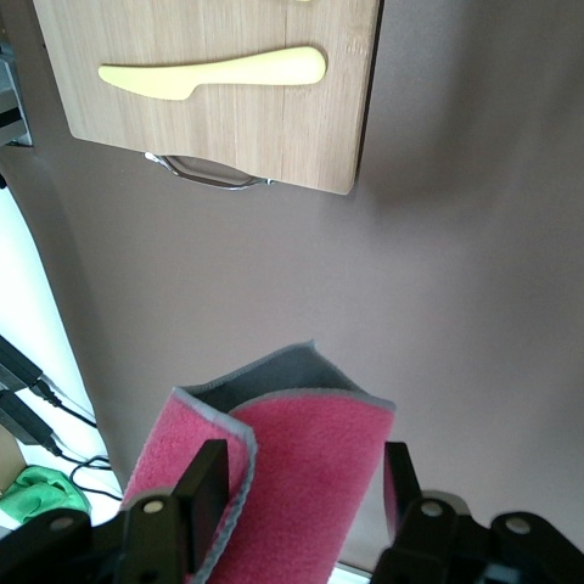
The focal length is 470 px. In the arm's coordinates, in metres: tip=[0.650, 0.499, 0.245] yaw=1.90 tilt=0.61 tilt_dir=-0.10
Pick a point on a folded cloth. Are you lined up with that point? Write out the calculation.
Folded cloth: pixel (301, 476)
Spot straight below the gripper: (307, 465)
Offset right in the image ≈ -0.001 m
Offset up in the image ≈ -0.001 m
Image right, in the arm's axes = (cos(yaw), sin(yaw)) = (cos(1.90), sin(1.90)) = (-0.323, 0.946)
Image up, in the arm's axes = (-sin(yaw), cos(yaw)) = (-0.946, -0.323)
Move = offset right × image right + offset up × image up = -0.001 × (-0.323, 0.946) + (-0.001) × (-0.946, -0.323) = (0.001, -0.001) m
Target = tip + move = (0.650, 0.499) + (0.001, -0.001) = (0.651, 0.498) m
Distance to move = √(0.001² + (-0.001)²) = 0.001 m
Lined up (within 0.02 m)? 0.001 < 0.02, so yes
